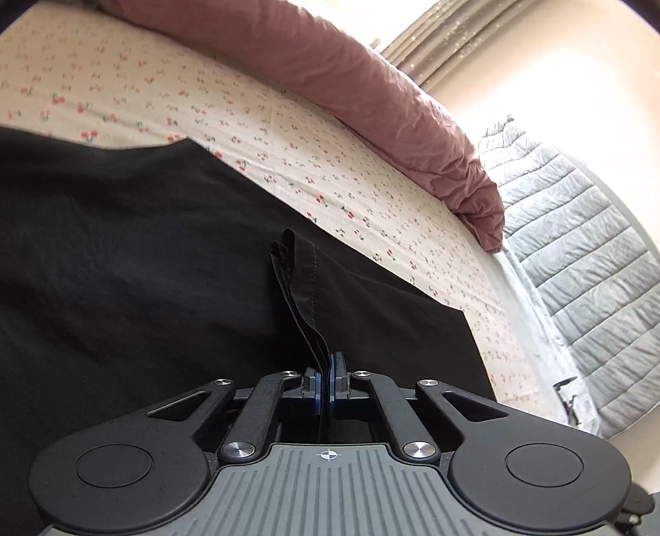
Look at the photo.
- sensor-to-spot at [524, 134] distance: 1.27 meters
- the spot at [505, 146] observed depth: 1.33 meters
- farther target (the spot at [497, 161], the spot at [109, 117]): the spot at [497, 161]
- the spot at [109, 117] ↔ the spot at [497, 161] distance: 1.63 meters
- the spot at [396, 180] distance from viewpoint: 0.61 meters
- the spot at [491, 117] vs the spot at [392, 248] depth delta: 1.15 meters
